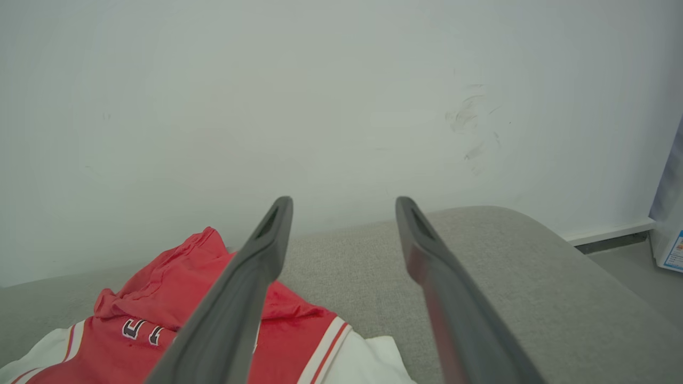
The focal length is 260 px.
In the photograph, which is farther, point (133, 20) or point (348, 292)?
point (133, 20)

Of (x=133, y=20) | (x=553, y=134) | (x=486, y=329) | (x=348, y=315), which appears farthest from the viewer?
(x=553, y=134)

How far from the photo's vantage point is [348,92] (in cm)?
52.1

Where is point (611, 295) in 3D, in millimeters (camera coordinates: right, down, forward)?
(277, 110, 250)

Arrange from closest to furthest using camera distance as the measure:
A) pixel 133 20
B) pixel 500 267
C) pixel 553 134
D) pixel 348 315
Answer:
pixel 348 315, pixel 500 267, pixel 133 20, pixel 553 134

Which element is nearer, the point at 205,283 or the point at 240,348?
the point at 240,348

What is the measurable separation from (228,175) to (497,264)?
20.84 inches

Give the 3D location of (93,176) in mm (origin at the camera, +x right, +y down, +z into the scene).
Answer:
(-560, -25, 570)

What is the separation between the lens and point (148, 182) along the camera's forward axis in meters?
0.578

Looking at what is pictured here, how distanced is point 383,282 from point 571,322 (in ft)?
0.593

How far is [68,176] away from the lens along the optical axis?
1.863 feet

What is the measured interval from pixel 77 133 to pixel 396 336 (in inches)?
28.50

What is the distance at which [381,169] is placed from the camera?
1.929 ft

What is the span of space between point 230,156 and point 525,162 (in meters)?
0.669

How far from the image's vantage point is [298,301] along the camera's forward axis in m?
0.285

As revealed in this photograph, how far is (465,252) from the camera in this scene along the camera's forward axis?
1.105 feet

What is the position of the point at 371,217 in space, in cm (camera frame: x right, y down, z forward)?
(7.5, 7.1, 63.5)

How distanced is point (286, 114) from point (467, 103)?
0.377 metres

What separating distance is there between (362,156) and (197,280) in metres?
0.387

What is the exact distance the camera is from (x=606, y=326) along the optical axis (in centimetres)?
22.2

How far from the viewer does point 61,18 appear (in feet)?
1.464

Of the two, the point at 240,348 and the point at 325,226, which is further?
the point at 325,226

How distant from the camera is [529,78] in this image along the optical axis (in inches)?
20.53
